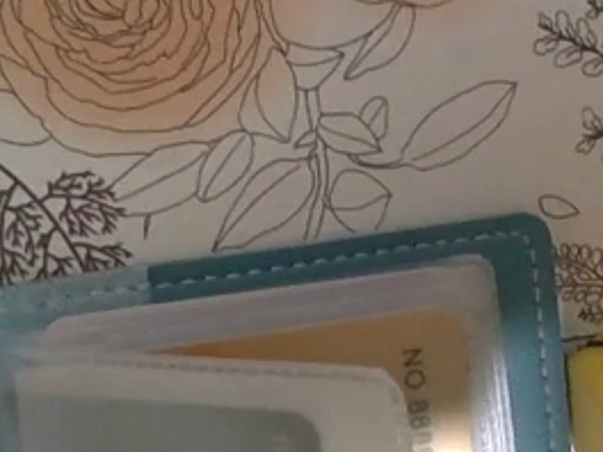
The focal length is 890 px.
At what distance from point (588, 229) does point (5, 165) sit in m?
0.084

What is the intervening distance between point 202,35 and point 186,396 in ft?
0.158

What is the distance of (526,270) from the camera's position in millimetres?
135

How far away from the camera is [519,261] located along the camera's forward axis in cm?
13.5

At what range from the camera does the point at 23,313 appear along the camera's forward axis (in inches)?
4.99

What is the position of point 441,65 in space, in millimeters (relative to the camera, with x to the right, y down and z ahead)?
(21, -24, 131)

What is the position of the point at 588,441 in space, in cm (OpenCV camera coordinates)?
(4.1, 3.1, 12.2)

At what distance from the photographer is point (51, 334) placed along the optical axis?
0.412 feet

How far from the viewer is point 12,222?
0.412ft

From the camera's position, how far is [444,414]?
119 millimetres

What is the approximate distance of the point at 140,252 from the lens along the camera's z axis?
0.421 feet

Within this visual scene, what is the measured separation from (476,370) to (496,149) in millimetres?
34

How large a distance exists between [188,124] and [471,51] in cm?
4.2

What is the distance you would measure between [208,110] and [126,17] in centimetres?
1.6

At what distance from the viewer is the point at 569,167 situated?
13.6 cm

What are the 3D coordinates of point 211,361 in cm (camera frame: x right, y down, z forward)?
(-1.1, 1.7, 11.5)

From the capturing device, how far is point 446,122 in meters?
0.132

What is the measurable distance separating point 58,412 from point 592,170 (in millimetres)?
84
